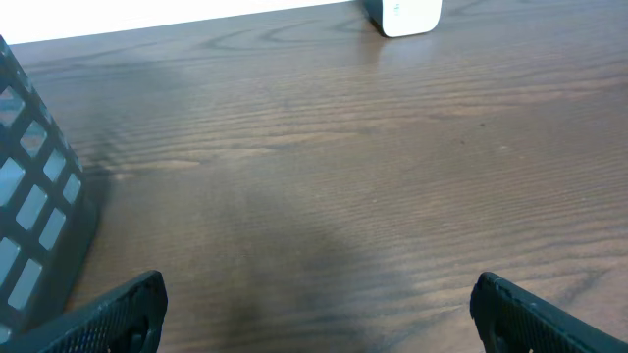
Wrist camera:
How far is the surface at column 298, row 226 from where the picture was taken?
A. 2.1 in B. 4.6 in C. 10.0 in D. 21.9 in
C
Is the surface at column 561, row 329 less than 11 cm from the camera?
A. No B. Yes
B
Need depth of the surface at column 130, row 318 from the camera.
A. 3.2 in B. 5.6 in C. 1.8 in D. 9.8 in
A
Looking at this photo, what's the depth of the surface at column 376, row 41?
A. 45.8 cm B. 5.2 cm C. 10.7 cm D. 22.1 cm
A
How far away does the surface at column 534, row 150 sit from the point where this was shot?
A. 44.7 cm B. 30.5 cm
B
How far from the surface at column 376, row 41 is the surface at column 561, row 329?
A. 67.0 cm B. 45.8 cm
B
